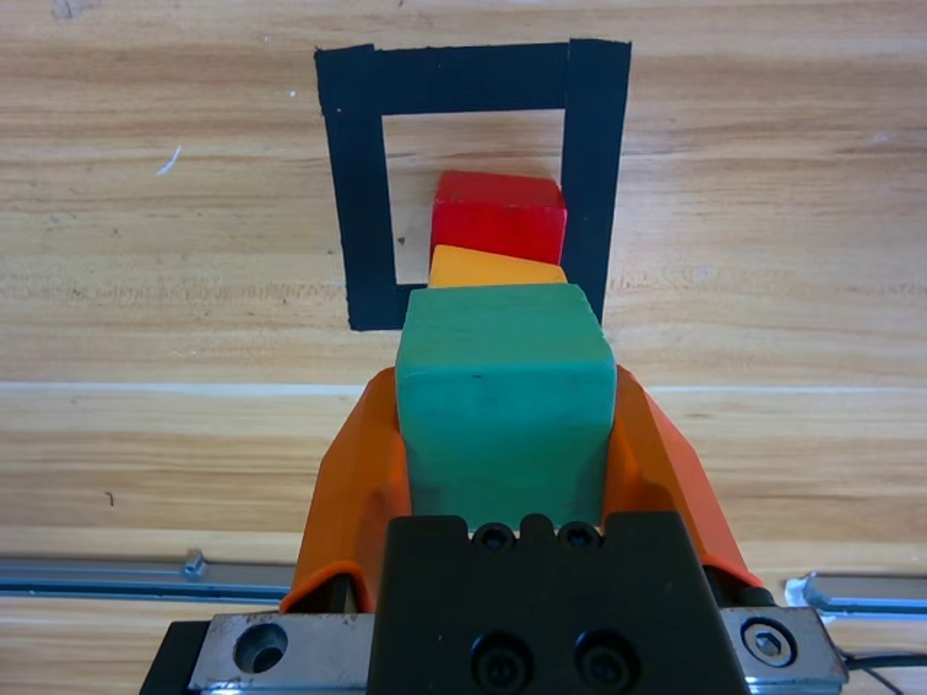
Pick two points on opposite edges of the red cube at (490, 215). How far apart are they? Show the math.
Real size ≈ 3.9 cm
Edge pixels: (433, 210), (565, 222)
Apparent size = √((565 − 433)² + (222 − 210)²) = 133 px
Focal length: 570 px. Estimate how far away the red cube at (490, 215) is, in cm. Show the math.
Depth = focal length × real size / apparent size = 570 × 3.9 / 133 = 16.7 cm
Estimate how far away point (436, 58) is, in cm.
18.5
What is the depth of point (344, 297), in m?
0.228
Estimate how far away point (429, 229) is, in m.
0.213
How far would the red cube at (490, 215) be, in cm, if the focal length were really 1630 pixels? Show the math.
Depth = focal length × real size / apparent size = 1630 × 3.9 / 133 = 47.8 cm
